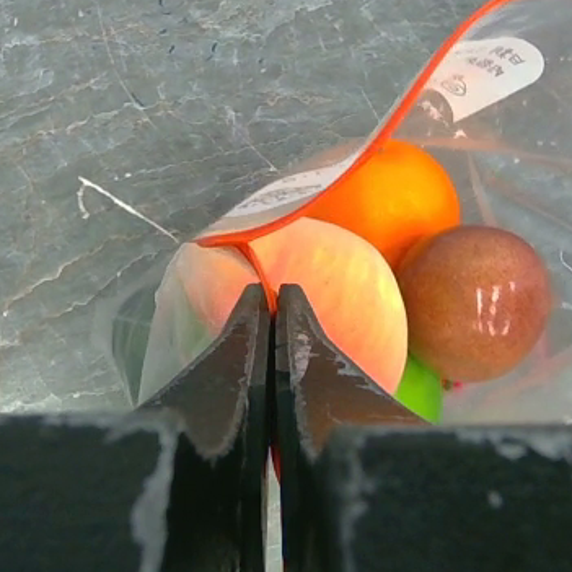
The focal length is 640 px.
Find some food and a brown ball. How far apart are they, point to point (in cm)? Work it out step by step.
Food: at (398, 199), depth ≈ 27.0 cm
Brown ball: at (475, 281), depth ≈ 24.3 cm
Difference in the image plane ≈ 4.0 cm
Depth difference = 27.0 − 24.3 = 2.7 cm
Total distance = √(difference in the image plane² + depth difference²) = √(4.0² + 2.7²) = 4.8 cm
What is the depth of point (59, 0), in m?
0.399
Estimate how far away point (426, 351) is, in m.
0.251
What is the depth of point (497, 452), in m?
0.033
